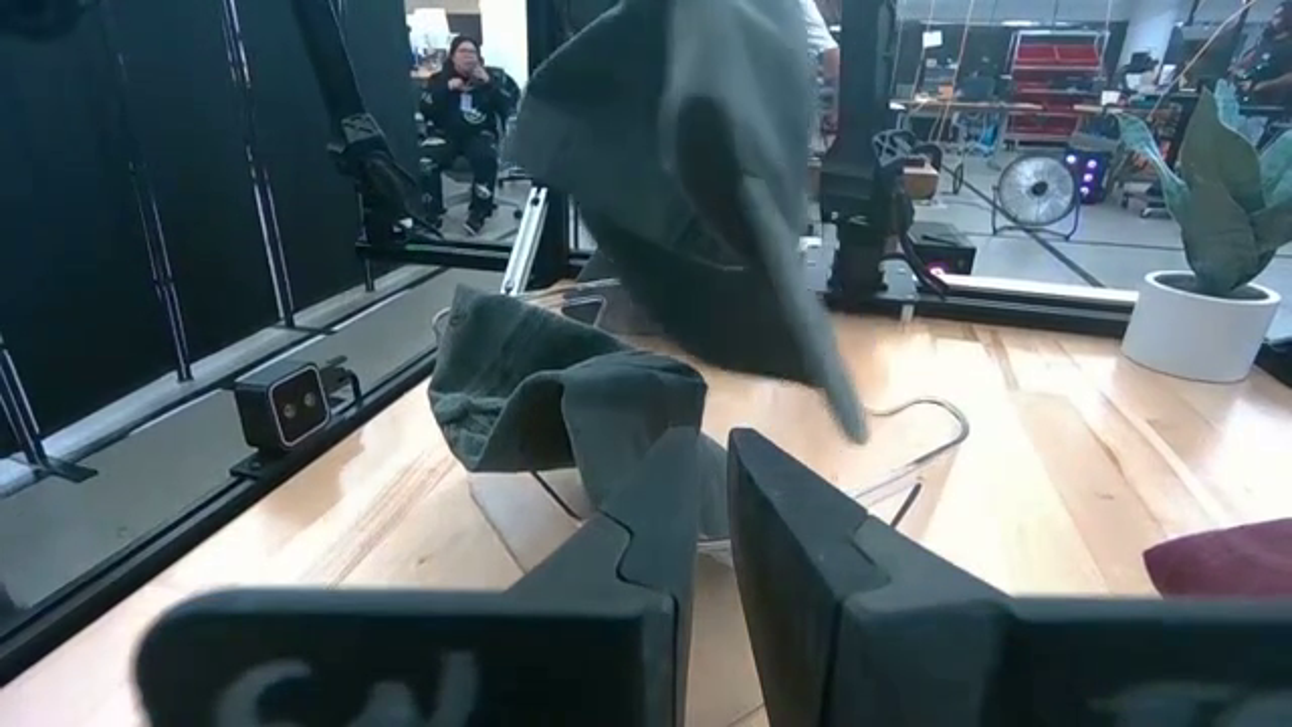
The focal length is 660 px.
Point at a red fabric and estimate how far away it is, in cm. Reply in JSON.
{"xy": [1232, 562], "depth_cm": 34.5}
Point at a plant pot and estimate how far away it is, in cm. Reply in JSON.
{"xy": [1196, 334], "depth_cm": 59.7}
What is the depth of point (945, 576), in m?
0.062
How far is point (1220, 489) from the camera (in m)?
0.443
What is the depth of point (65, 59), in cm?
198.1
